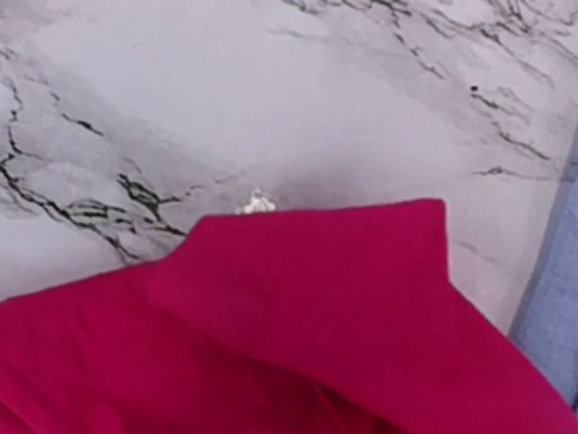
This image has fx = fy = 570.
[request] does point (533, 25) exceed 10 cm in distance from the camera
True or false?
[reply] True.
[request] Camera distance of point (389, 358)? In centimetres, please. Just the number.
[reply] 11.8
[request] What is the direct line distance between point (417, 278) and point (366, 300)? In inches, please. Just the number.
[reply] 0.5
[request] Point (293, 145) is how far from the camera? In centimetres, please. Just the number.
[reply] 15.5
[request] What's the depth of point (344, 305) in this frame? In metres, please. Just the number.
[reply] 0.116
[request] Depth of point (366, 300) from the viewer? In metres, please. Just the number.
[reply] 0.118
